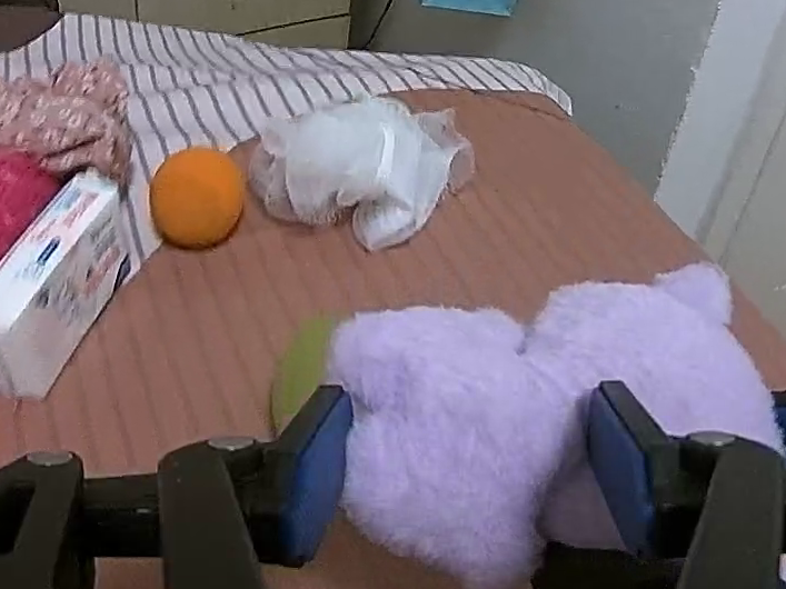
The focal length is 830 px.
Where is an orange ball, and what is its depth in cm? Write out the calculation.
Position in the image: (198, 200)
Edge pixels: (201, 146), (201, 250)
Size in pixels = 250 - 146 = 104 px
True size ≈ 4.3 cm
Depth = focal length × true size / size in pixels = 830 × 4.3 / 104 = 34.3 cm
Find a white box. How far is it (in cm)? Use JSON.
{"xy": [53, 289], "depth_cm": 26.1}
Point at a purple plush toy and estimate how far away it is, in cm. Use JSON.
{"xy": [515, 417], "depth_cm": 14.8}
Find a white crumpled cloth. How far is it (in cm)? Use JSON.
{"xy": [365, 172], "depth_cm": 33.8}
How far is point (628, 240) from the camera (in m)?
0.401
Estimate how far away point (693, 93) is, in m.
0.733
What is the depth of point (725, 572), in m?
0.068
